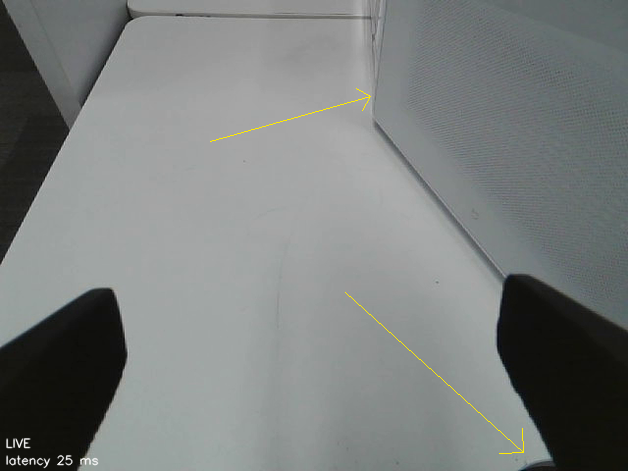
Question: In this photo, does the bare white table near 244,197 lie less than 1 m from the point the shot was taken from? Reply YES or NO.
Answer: YES

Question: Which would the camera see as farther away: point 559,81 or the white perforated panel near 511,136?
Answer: the white perforated panel near 511,136

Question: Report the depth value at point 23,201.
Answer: 1.44 m

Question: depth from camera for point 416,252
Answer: 0.45 m

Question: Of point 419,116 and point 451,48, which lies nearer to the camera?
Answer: point 451,48

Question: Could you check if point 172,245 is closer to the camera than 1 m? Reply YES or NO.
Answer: YES

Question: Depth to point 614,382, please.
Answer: 0.08 m

